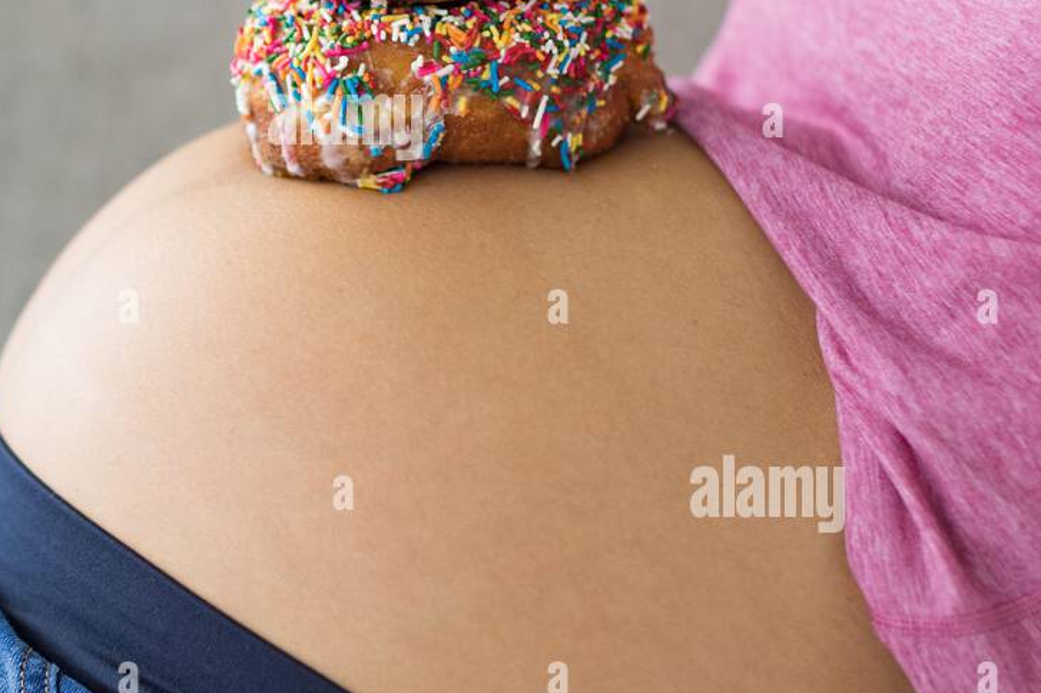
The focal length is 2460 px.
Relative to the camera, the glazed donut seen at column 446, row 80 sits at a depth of 61.1 cm.
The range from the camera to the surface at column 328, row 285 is 61.0 cm.
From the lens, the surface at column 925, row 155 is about 61.2 cm away.
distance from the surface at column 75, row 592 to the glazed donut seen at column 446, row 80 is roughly 15.6 cm
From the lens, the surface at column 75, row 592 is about 61.0 cm away.
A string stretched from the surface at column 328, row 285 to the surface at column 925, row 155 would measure 15.2 cm.
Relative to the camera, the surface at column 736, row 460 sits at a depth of 58.2 cm.
